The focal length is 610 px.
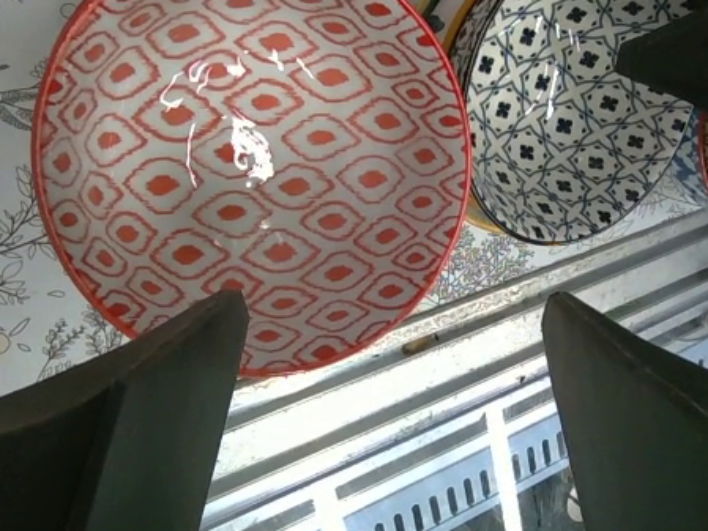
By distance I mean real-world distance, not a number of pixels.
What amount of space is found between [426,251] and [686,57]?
0.119 m

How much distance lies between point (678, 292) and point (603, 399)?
1.057 ft

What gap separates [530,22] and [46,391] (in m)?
0.225

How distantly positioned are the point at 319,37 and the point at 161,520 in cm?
14.5

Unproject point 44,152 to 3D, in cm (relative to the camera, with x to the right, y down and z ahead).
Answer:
(-7.1, -2.6, 14.5)

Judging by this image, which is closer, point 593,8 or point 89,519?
point 89,519

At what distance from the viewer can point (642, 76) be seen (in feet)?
0.725

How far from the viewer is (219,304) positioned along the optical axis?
0.136 m

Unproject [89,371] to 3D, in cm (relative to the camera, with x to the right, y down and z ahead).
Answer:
(-4.1, 1.6, 10.0)

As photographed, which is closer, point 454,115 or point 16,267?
point 454,115

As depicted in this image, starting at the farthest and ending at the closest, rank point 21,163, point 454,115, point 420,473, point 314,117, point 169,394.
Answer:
point 420,473
point 21,163
point 314,117
point 454,115
point 169,394

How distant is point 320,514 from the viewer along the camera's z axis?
316 mm

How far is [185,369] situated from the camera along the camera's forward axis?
0.113 metres

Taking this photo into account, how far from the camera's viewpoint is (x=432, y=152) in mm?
192

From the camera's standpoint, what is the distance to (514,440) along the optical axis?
13.90 inches

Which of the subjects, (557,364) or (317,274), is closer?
(557,364)

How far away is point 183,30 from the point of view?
0.587ft

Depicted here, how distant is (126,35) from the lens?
0.161 meters

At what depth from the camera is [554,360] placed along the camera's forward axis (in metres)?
0.141

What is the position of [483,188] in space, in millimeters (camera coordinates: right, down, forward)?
(51, -30, 236)

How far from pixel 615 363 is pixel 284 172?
140 millimetres

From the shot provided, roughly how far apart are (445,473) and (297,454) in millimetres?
88

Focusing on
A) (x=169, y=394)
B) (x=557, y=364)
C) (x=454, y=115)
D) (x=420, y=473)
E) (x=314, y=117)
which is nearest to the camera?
(x=169, y=394)
